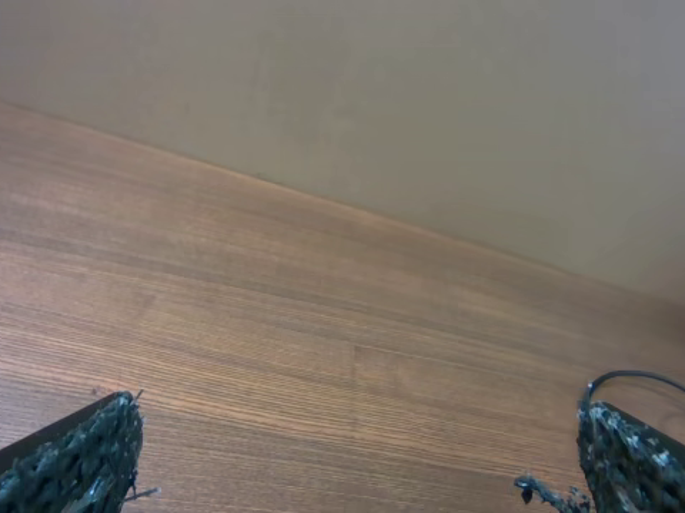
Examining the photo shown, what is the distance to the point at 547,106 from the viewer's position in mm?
569

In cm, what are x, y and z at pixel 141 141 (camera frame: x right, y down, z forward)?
(-25.0, -14.4, 59.1)

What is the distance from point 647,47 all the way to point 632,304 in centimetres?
35.3

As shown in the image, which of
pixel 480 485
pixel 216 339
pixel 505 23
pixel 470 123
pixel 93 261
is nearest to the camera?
pixel 480 485

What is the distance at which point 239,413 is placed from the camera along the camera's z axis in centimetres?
29.7

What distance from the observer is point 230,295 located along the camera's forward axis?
390 mm

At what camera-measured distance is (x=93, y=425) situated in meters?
0.08

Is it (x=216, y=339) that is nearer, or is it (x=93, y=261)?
(x=216, y=339)

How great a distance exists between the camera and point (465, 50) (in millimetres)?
537

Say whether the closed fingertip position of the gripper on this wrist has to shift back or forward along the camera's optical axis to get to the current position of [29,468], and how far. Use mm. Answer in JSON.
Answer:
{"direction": "back", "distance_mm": 28}

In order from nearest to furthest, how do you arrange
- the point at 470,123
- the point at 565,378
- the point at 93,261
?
the point at 93,261, the point at 565,378, the point at 470,123

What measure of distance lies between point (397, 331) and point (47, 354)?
266 millimetres

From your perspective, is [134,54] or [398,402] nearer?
[398,402]

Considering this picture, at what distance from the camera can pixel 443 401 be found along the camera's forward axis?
1.196ft

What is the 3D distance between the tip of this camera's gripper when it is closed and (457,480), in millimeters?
250

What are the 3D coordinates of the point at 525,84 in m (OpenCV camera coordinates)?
(0.226, -0.212, 0.556)

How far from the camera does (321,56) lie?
54.3 cm

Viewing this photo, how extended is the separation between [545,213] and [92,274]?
56.4 cm

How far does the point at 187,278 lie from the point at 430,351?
8.62 inches

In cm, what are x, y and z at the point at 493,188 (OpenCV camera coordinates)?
(20.8, -9.3, 62.8)

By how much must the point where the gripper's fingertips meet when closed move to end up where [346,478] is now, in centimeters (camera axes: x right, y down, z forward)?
(-0.2, 10.1, 18.5)

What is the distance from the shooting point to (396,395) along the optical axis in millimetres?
353

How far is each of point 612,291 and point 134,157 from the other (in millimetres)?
684

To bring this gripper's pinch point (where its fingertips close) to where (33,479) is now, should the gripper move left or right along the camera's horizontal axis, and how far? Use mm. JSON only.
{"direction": "left", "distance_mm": 48}

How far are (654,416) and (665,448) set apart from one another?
0.46 meters

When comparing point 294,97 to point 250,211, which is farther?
point 294,97

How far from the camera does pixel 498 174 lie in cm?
61.7
